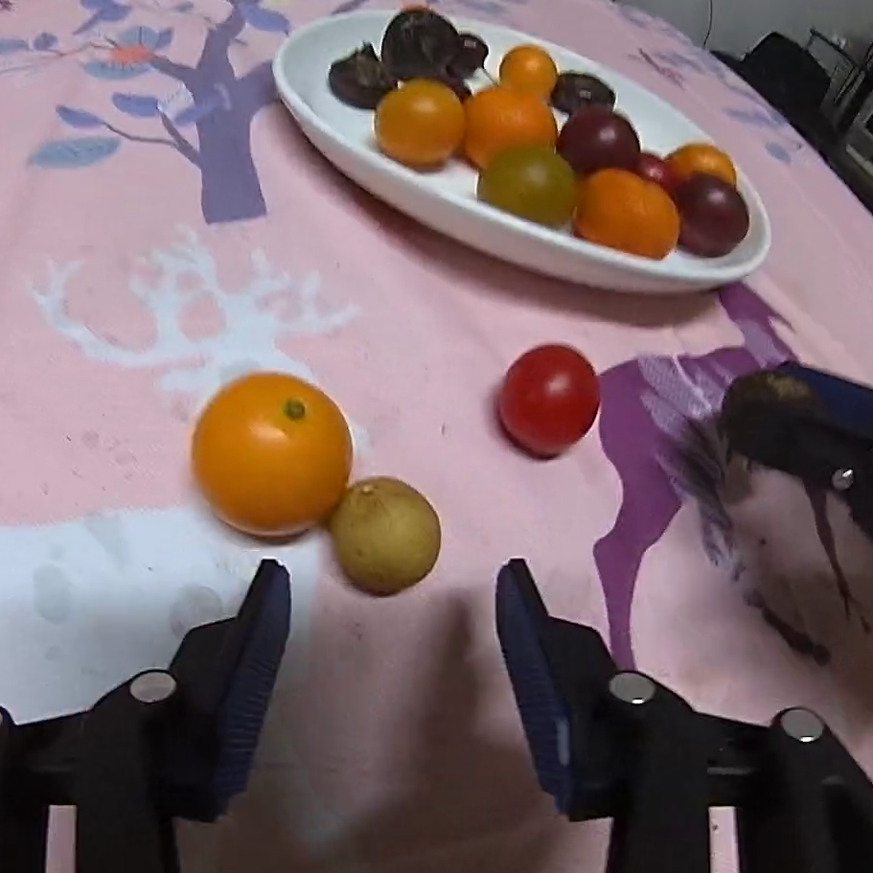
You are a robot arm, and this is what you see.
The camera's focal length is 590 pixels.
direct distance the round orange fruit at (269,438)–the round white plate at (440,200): 10.3 cm
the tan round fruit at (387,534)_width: 2.4 cm
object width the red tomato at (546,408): 3.1 cm
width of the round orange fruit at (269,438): 3.5 cm
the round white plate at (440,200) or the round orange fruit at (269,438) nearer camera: the round orange fruit
